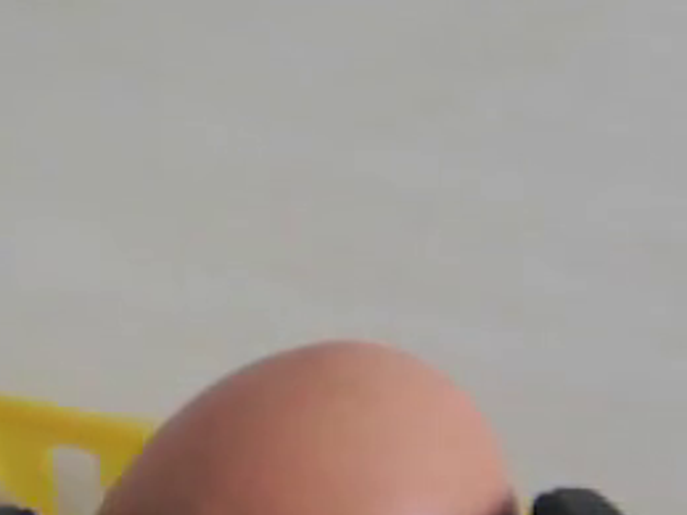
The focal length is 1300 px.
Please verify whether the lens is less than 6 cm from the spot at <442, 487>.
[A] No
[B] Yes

[A]

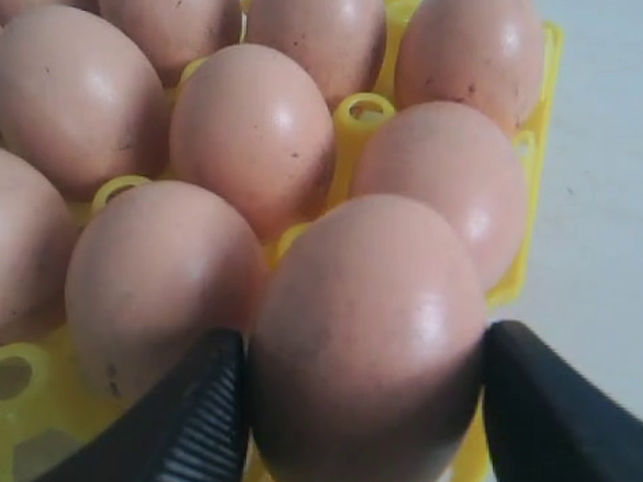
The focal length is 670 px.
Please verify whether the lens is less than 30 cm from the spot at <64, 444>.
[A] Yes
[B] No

[A]

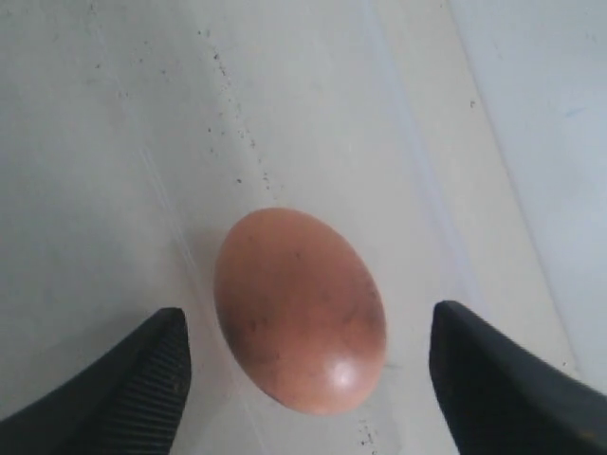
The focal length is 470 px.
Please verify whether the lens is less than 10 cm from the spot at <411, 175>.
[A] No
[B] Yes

[A]

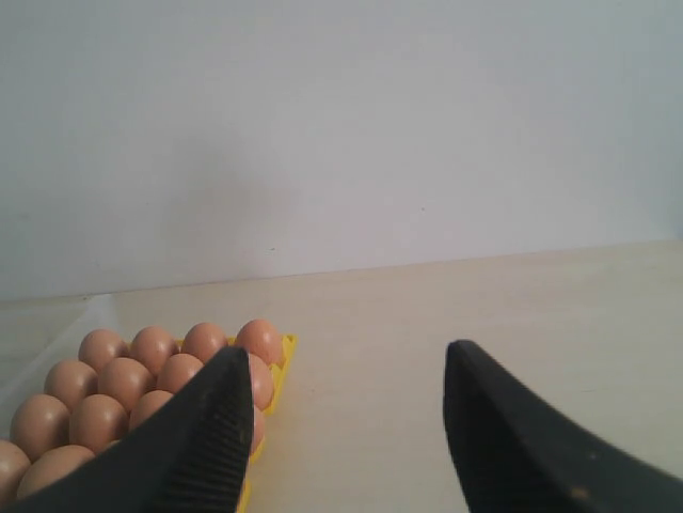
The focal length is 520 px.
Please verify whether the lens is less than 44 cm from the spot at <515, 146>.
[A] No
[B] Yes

[A]

